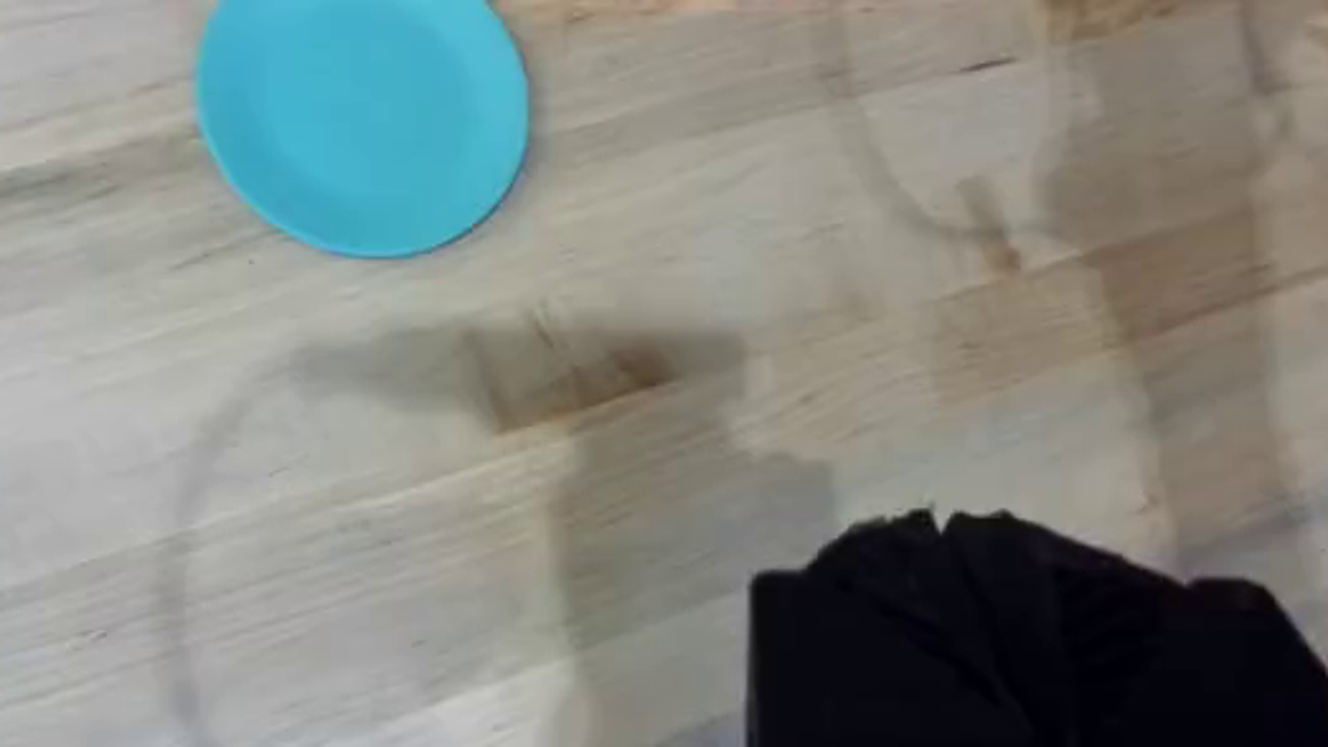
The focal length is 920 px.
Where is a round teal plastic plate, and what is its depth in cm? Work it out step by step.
Pixel: (361, 120)
Opposite edges: (199, 129), (526, 129)
Apparent size = 526 − 199 = 327 px
Physical size ≈ 11.4 cm
Distance from the camera = focal length × physical size ÷ apparent size = 920 × 11.4 ÷ 327 = 32.1 cm
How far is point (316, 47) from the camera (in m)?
0.337
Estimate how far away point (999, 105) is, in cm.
40.5
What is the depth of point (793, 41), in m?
0.383
